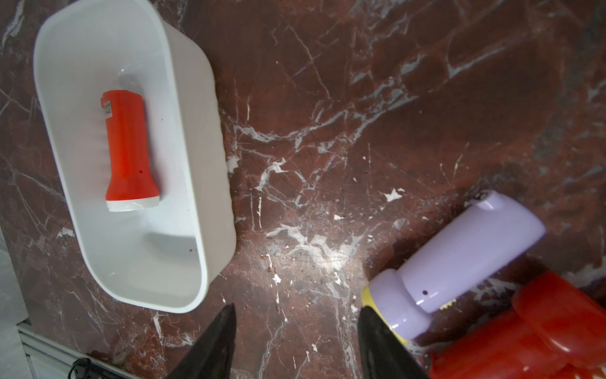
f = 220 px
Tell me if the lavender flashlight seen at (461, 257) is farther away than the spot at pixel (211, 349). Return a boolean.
true
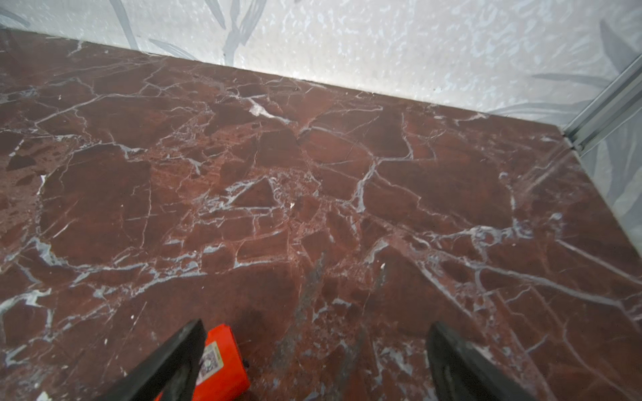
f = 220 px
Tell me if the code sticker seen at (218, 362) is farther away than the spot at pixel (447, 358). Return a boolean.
true
